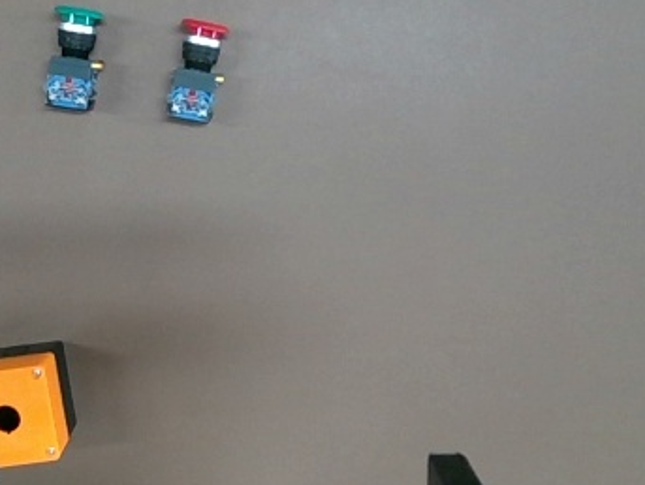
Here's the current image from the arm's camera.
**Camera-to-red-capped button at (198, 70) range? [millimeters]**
572

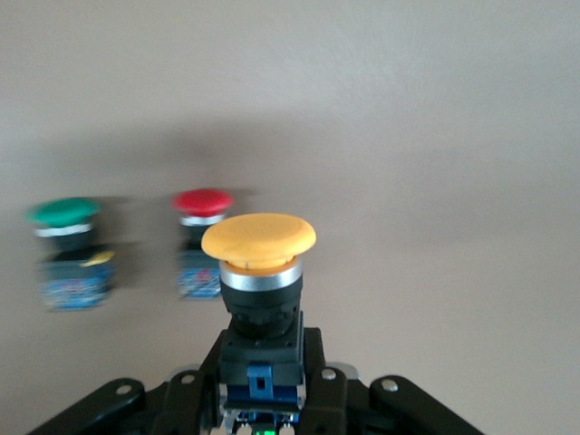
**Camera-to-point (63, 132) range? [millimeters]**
252

